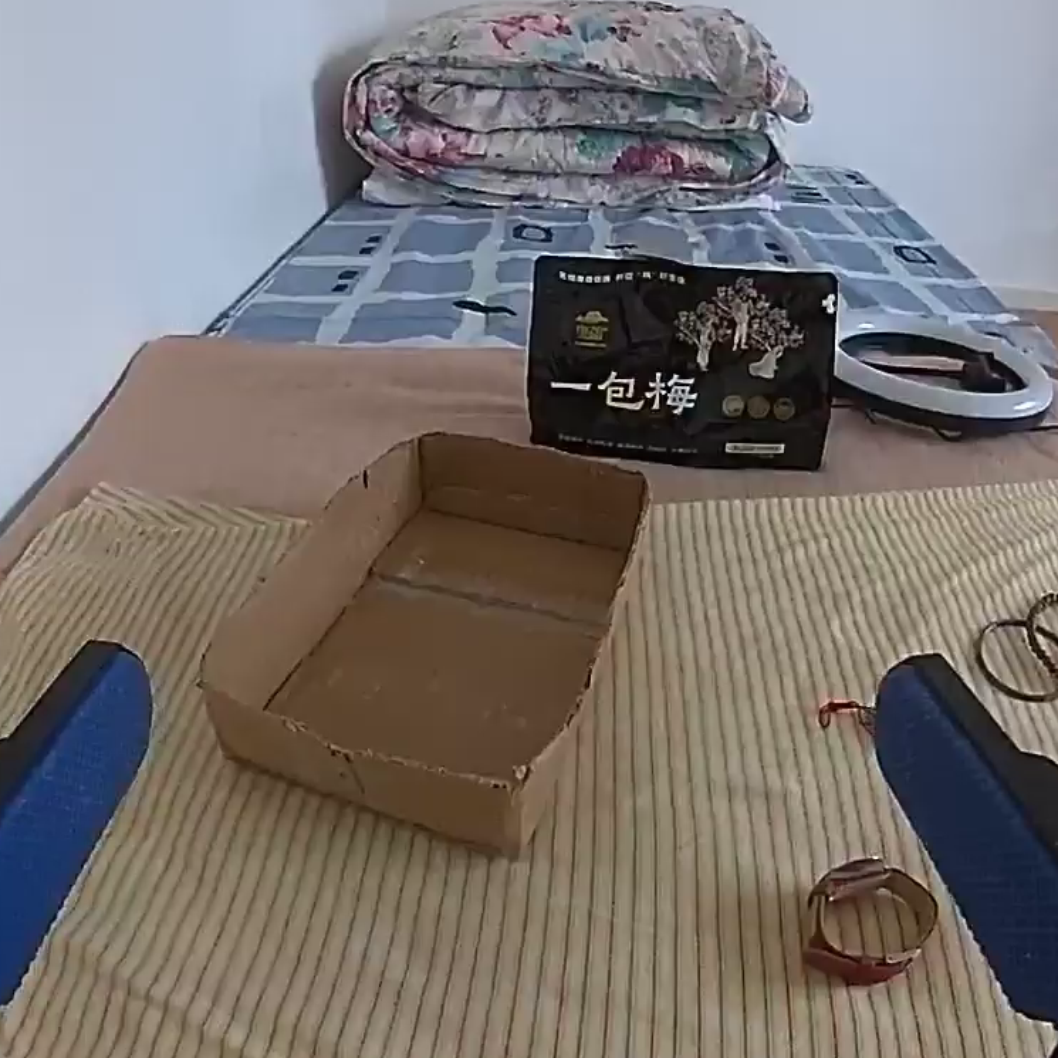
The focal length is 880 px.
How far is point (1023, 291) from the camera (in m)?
1.867
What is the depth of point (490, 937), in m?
0.325
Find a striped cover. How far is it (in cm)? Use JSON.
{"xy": [575, 1045], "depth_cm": 27.8}
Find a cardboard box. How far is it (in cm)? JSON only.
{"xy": [411, 666], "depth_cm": 46.8}
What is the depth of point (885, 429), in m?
0.713
